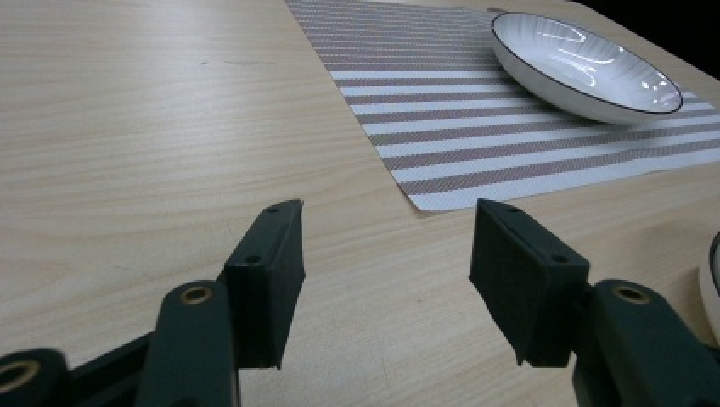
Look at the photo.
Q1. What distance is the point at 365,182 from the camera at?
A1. It's 8.4 inches away.

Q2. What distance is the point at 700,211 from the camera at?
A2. It's 10.7 inches away.

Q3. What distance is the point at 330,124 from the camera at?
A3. It's 9.6 inches away.

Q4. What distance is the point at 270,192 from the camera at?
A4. It's 7.6 inches away.

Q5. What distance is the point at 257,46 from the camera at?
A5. It's 11.6 inches away.

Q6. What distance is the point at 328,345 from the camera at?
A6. It's 5.8 inches away.

